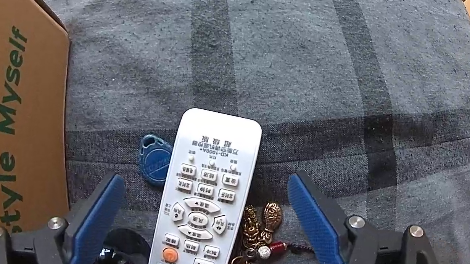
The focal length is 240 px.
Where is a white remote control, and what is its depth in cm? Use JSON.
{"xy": [203, 208], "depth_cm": 12.2}
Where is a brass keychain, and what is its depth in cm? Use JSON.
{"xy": [257, 230], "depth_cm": 13.0}
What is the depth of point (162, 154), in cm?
14.4
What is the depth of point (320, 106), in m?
0.143
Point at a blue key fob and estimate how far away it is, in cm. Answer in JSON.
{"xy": [153, 160], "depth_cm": 14.2}
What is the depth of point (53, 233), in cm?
6.0
